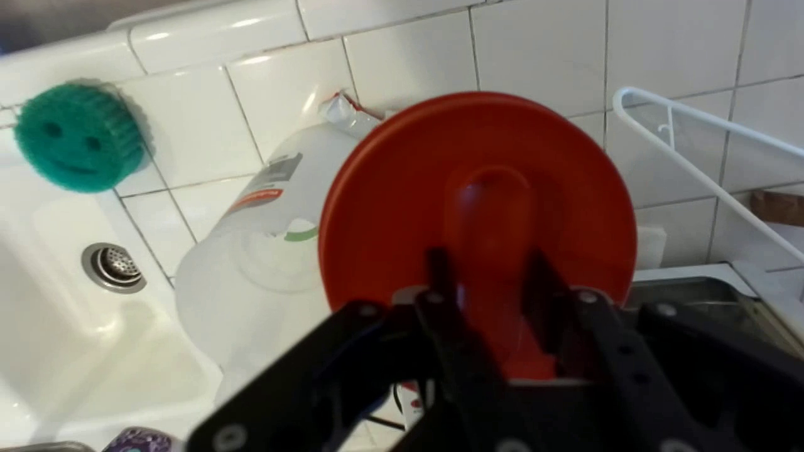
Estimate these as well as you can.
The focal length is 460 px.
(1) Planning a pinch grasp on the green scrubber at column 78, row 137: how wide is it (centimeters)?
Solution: 10.2
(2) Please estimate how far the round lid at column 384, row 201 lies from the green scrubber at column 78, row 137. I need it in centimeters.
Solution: 40.1
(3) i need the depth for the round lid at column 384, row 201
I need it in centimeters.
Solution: 15.7
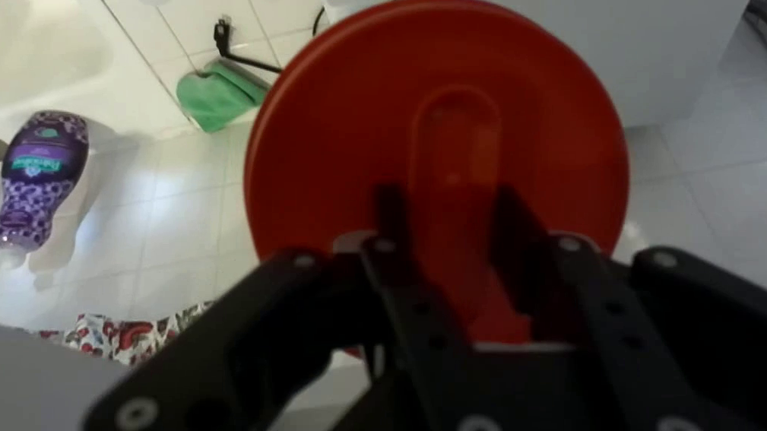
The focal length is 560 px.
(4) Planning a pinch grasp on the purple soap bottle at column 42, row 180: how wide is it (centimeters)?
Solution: 9.8
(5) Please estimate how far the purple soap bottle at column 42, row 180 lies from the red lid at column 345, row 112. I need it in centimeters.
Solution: 71.4
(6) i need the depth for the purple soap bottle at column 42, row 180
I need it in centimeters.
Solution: 74.0
